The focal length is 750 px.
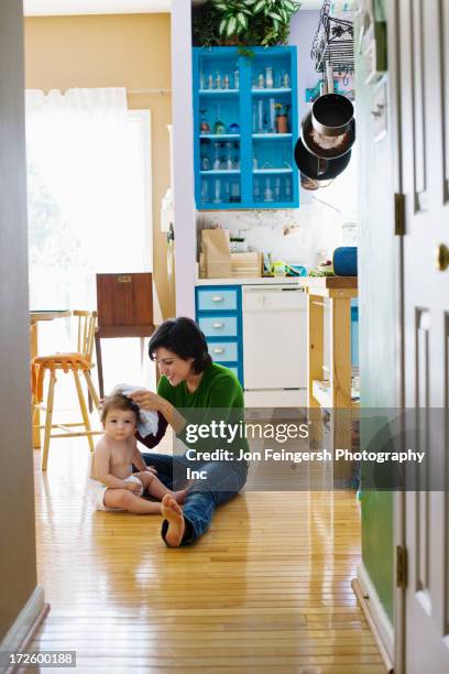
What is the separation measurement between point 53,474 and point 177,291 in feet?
5.98

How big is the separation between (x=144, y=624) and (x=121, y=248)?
197 inches

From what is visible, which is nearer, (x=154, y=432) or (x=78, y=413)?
(x=154, y=432)

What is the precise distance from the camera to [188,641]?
1.93 m

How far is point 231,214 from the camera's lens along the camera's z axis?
19.9ft

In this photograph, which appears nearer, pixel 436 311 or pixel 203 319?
pixel 436 311

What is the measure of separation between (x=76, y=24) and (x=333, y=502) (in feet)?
16.9

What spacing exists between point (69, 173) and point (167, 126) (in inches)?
38.4

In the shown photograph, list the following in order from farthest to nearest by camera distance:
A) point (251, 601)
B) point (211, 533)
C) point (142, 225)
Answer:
point (142, 225) > point (211, 533) > point (251, 601)

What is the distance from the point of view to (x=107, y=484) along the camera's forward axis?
316 cm

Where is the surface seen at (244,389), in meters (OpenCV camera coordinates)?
(0.15, 0.38, 5.39)

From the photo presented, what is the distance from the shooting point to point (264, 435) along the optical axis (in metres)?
5.06

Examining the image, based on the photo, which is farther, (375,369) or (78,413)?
(78,413)

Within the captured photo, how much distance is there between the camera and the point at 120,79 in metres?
6.64

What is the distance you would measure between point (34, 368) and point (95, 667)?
2.70 m

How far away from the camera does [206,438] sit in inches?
132

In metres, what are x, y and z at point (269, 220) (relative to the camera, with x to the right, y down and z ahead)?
(0.36, -0.94, 6.08)

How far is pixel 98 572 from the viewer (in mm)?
2461

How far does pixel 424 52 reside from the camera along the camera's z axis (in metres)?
1.46

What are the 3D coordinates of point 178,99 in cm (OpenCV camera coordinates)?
(-32, -164, 518)

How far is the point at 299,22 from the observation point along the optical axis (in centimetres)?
597

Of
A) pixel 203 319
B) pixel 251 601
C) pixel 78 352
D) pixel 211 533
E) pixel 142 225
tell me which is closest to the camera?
pixel 251 601

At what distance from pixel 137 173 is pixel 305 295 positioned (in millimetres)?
2270
